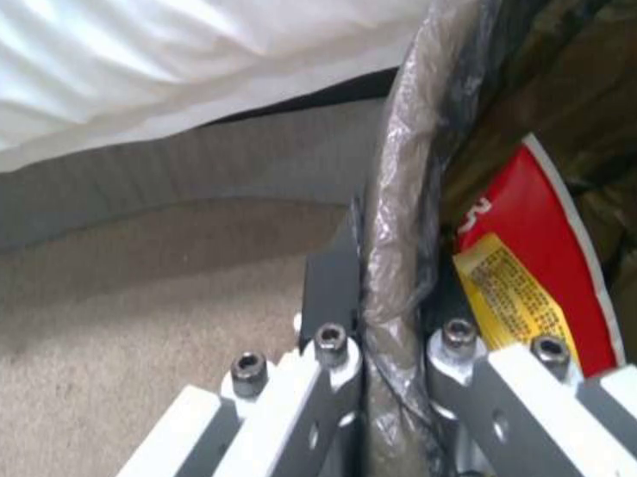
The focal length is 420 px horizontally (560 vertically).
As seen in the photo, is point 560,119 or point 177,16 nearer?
point 560,119

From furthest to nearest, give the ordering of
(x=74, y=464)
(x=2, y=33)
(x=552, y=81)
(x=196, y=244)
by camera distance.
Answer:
(x=196, y=244)
(x=74, y=464)
(x=2, y=33)
(x=552, y=81)

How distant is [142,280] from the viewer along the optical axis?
668mm

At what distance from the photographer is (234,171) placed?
0.667 m

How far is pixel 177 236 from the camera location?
70.5 cm

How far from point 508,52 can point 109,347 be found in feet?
2.020

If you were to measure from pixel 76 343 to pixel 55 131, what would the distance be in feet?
1.015

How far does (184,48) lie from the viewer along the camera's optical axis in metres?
0.375

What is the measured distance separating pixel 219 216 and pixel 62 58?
1.187 feet

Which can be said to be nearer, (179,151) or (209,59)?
(209,59)

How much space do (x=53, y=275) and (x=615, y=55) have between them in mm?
771

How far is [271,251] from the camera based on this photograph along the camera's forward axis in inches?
26.11

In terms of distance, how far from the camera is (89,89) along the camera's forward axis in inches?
15.10

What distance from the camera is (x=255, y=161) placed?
25.37 inches

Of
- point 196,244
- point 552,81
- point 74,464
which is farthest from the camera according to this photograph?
point 196,244

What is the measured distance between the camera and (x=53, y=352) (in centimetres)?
62.3

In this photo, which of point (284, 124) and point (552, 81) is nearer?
point (552, 81)

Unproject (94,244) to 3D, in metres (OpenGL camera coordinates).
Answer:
(-0.378, -0.006, -0.720)

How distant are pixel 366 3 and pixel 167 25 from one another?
176 millimetres

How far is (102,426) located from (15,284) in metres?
0.287

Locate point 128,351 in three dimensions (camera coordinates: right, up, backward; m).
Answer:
(-0.268, -0.120, -0.607)

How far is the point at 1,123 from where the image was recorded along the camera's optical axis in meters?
0.390

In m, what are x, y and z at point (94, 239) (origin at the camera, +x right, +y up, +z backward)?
(-0.380, -0.001, -0.725)
